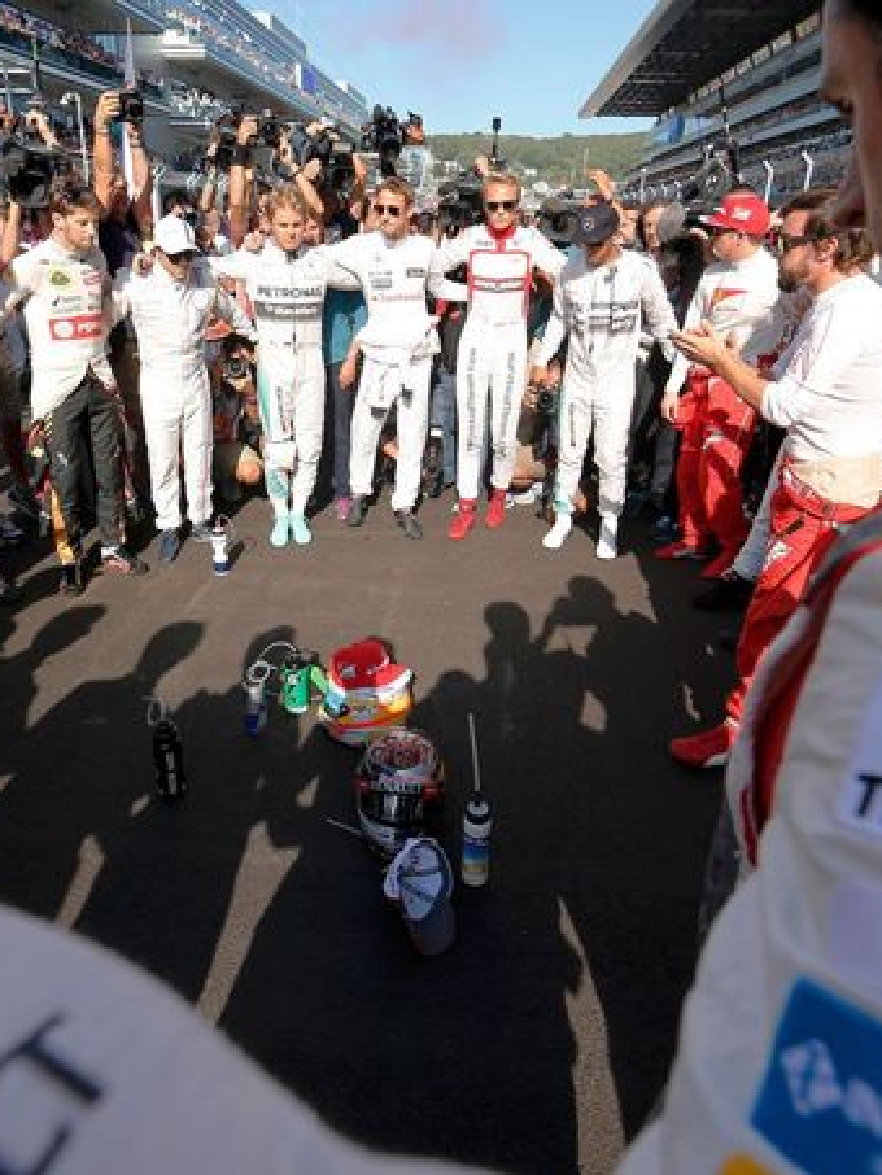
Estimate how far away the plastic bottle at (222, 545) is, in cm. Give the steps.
Endpoints: (218, 517), (225, 574)
Real size ≈ 38.3 cm
Apparent size = √((225 - 218)² + (574 - 517)²) = 57 px
Focal length ≈ 870 px
Distance from the camera = focal length · real size / apparent size = 870 · 38.3 / 57 = 584.6 cm
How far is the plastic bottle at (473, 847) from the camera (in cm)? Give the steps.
Endpoints: (478, 795), (474, 888)
Real size ≈ 31.1 cm
Apparent size = √((478 - 474)² + (888 - 795)²) = 93 px
Distance from the camera = focal length · real size / apparent size = 870 · 31.1 / 93 = 290.9 cm
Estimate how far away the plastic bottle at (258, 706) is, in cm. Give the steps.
Endpoints: (258, 683), (256, 734)
Real size ≈ 22.5 cm
Apparent size = √((258 - 256)² + (734 - 683)²) = 51 px
Distance from the camera = focal length · real size / apparent size = 870 · 22.5 / 51 = 383.8 cm
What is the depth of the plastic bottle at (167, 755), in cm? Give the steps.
Endpoints: (163, 717), (174, 803)
Real size ≈ 33.0 cm
Apparent size = √((174 - 163)² + (803 - 717)²) = 87 px
Distance from the camera = focal length · real size / apparent size = 870 · 33.0 / 87 = 330.0 cm
